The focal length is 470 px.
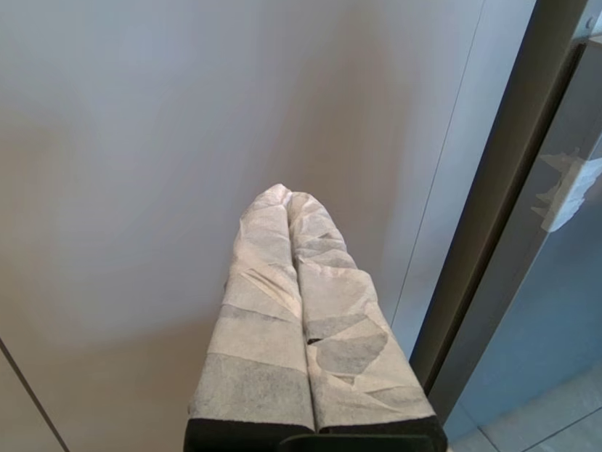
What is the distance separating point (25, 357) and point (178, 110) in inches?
11.03

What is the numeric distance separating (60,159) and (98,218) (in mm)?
61

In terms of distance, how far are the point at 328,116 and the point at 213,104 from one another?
0.362 feet

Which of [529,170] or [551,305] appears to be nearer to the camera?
[529,170]

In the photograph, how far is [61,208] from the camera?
0.343m

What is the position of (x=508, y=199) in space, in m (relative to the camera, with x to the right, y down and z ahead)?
(0.250, -0.032, 0.608)

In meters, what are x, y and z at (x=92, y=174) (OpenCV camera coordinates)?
(-0.156, -0.039, 0.339)

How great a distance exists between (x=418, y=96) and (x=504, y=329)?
1.311 feet

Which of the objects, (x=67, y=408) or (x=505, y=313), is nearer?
(x=67, y=408)

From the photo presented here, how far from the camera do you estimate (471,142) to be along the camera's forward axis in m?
0.547

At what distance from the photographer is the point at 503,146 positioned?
582mm

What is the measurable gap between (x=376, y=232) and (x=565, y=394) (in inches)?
31.30

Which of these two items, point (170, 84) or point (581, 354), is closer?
point (170, 84)

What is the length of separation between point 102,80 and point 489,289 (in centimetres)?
56.7

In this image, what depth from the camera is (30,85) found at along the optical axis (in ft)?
0.923

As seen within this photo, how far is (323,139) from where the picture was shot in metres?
0.431

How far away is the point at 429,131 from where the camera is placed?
1.633 ft

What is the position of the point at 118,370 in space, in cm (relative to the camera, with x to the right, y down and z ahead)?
(-19.8, 15.6, 49.1)

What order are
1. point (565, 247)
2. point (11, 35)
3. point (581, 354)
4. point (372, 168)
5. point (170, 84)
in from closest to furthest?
point (11, 35) < point (170, 84) < point (372, 168) < point (565, 247) < point (581, 354)

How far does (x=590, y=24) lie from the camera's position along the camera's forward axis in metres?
0.484

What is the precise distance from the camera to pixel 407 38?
0.409 meters

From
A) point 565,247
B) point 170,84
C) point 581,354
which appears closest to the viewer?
point 170,84

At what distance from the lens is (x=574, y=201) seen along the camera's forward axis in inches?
21.48
